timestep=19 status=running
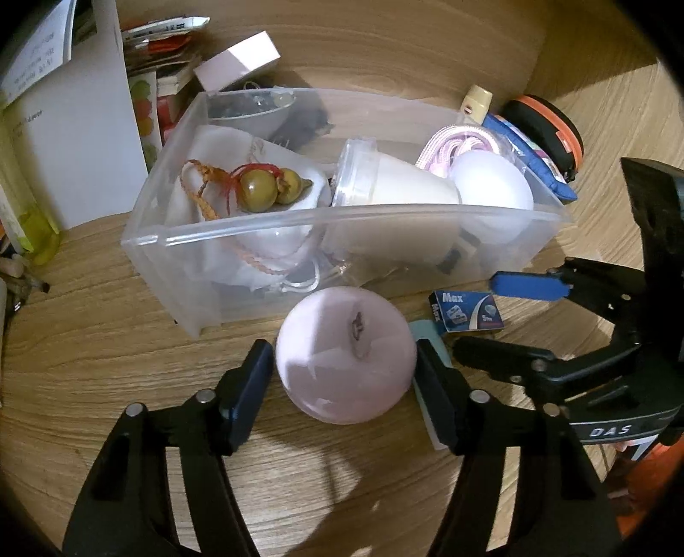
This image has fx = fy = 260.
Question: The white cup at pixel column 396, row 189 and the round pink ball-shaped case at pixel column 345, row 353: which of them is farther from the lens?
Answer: The white cup.

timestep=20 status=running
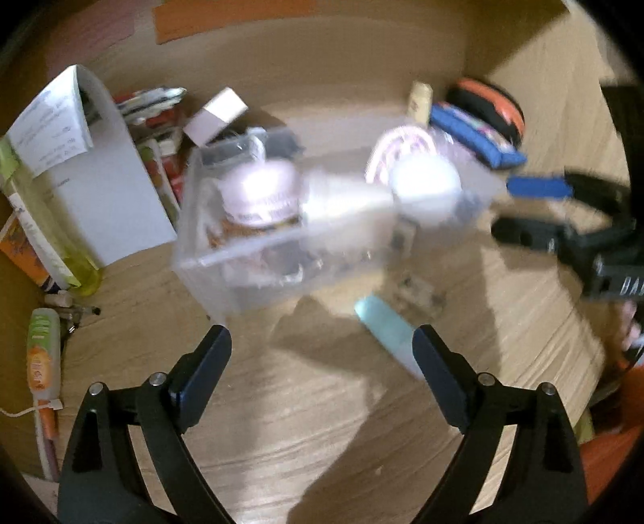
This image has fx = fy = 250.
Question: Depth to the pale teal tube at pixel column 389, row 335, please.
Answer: 6.2 inches.

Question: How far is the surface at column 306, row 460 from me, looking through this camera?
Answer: 4.6 inches.

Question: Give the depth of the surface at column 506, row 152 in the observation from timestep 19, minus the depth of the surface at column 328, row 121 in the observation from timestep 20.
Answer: -2.4 inches.

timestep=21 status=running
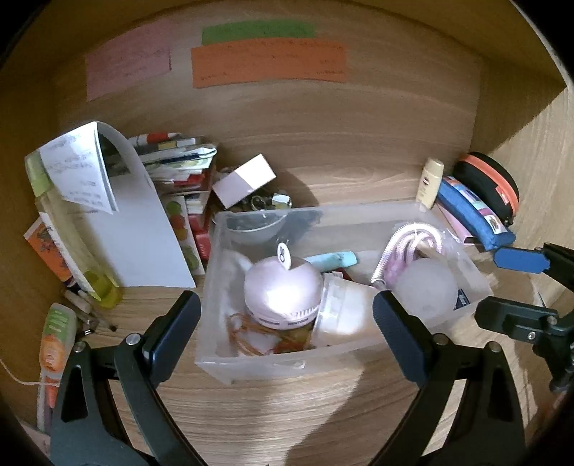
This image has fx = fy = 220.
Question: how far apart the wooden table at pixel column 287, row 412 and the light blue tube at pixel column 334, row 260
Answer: 6.9 inches.

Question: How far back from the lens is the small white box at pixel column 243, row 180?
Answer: 9.8 inches.

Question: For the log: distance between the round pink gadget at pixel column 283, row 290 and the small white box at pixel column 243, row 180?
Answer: 6.0 inches.

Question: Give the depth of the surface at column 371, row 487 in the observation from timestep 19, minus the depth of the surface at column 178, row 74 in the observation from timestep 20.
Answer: -4.5 inches.

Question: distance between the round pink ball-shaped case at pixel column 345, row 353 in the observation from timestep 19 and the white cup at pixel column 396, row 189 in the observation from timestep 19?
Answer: 3.0 inches.

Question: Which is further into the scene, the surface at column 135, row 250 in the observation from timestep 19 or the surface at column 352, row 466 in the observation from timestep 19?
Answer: The surface at column 352, row 466 in the observation from timestep 19.

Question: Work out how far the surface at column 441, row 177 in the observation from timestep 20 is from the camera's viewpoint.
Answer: 6.8 inches.

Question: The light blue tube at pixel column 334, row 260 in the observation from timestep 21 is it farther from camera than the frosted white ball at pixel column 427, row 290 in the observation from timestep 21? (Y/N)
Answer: Y.

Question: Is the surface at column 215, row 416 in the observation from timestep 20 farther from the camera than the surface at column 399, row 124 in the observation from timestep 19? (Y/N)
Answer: N.

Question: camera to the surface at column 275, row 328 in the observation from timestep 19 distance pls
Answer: 5.4 inches.

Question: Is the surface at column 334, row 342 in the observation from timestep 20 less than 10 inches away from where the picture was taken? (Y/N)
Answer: Y.

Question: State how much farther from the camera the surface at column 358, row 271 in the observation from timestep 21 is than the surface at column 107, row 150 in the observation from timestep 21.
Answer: 5.6 inches.

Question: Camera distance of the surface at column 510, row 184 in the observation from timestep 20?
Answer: 5.9 inches.

